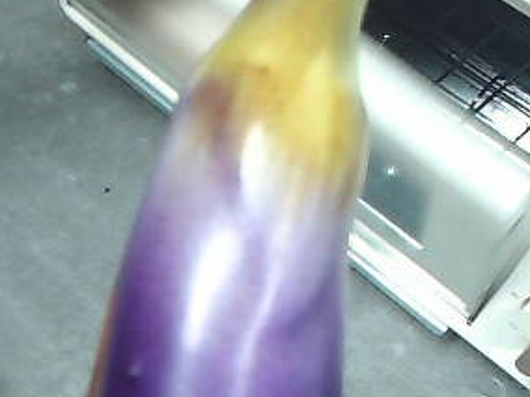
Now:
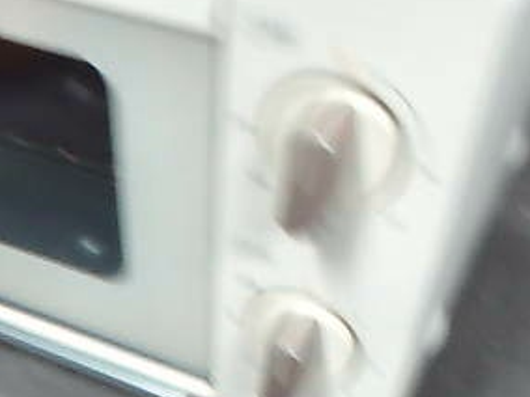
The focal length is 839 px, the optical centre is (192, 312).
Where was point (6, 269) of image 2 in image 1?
hidden
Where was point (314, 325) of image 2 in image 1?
out of view
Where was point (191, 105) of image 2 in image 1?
out of view
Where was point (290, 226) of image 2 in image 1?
out of view
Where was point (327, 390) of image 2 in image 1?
out of view
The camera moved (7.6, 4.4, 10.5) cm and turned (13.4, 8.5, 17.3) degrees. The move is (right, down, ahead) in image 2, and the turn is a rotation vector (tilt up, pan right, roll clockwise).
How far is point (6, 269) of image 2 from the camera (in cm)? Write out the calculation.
Match in image 1: hidden, so can't triangulate
Depth by eye: about 31.9 cm
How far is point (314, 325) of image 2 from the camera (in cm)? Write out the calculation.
Match in image 1: out of view, so can't triangulate
Depth by eye: about 24.9 cm
